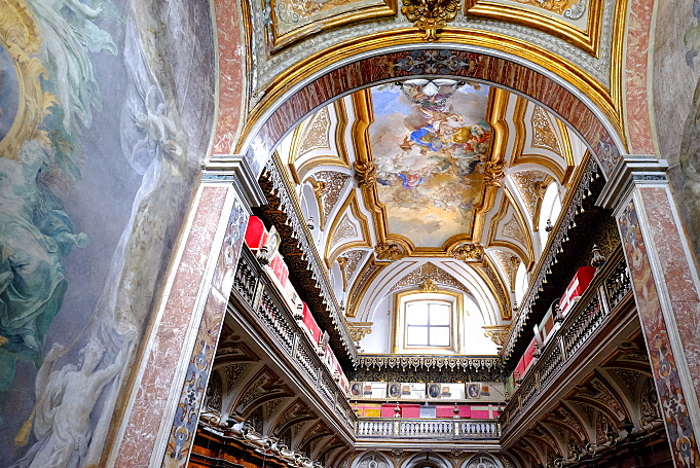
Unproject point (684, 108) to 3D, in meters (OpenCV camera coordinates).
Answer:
(3.92, -1.47, 4.94)

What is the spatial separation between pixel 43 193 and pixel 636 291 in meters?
5.72

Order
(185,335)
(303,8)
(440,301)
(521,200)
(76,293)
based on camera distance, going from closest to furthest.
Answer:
(76,293) < (185,335) < (303,8) < (521,200) < (440,301)

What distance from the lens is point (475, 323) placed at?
18062mm

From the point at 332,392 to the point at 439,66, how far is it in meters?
8.84

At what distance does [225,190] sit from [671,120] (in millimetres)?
5660

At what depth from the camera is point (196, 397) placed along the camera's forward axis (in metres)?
5.05

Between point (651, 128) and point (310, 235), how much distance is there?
7.89 metres

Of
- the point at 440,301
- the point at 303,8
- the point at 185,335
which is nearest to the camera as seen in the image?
the point at 185,335

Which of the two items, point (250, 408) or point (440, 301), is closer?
point (250, 408)

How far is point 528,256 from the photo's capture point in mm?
13540

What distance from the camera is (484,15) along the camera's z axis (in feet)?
23.7

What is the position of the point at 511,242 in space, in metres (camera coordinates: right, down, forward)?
(5.45, 0.29, 14.57)

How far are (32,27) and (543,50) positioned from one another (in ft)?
20.6

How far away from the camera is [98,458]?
414 centimetres

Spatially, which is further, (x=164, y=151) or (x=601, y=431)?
(x=601, y=431)

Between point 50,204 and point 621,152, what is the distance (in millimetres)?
6118

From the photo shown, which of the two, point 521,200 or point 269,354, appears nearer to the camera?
point 269,354

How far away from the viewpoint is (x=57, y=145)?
3.76 meters

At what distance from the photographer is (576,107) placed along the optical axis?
6.64 metres

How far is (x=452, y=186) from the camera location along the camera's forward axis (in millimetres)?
14169

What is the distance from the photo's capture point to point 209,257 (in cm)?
555

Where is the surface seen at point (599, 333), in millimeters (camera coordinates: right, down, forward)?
(3628, 1443, 6006)
